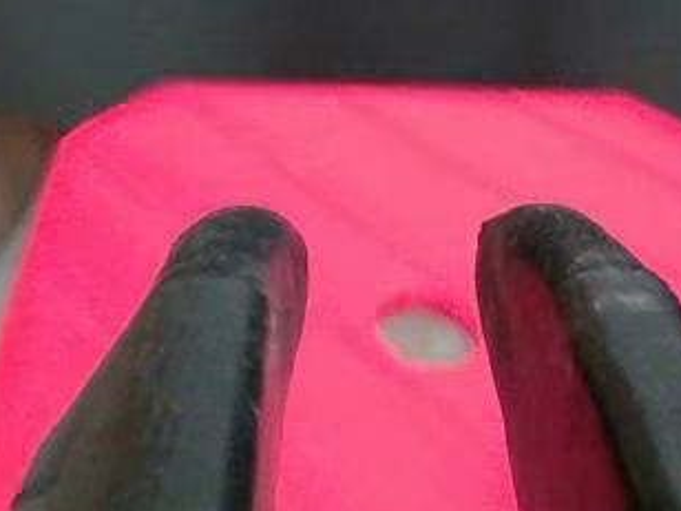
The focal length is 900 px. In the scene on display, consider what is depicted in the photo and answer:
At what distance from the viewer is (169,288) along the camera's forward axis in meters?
0.073

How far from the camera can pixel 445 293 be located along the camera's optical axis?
11.29 inches

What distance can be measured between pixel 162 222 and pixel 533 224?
0.251 meters

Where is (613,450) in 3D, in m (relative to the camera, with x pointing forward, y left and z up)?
(0.062, -0.019, -0.013)

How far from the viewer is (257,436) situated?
0.062 m

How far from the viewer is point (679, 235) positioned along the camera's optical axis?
1.079ft

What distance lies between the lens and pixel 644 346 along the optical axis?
0.218 feet

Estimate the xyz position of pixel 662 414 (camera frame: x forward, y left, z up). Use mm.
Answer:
(61, -22, -11)

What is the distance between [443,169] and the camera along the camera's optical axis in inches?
13.25

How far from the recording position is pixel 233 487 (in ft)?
0.192

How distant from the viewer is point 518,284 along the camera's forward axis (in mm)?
86

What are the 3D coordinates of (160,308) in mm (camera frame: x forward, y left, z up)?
(70, 14, -4)

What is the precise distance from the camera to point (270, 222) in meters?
0.089

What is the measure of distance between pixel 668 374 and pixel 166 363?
0.118 ft
